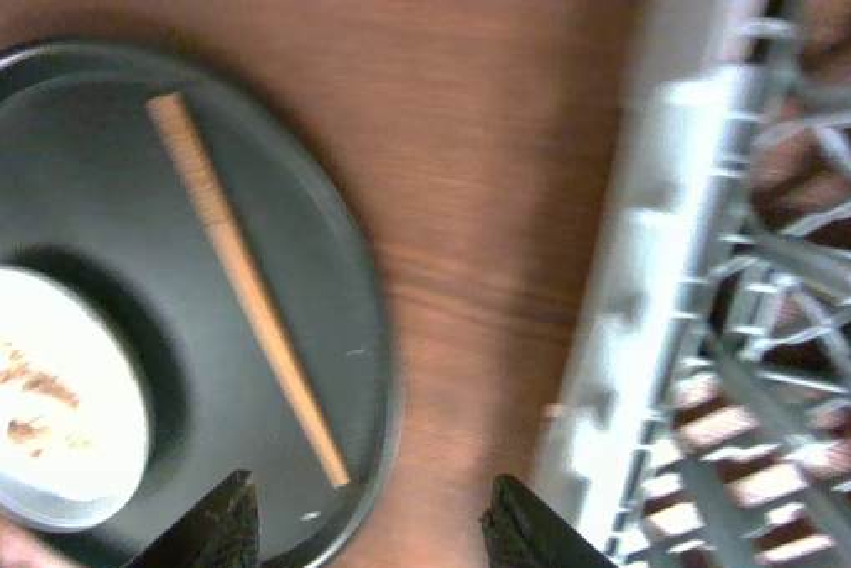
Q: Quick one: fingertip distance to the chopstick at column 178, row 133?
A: 25.9 centimetres
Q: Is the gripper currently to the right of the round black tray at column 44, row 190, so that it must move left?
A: Yes
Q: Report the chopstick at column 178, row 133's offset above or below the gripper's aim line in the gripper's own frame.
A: 3.1 centimetres up
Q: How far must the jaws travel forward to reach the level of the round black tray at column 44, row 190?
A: 26.0 centimetres
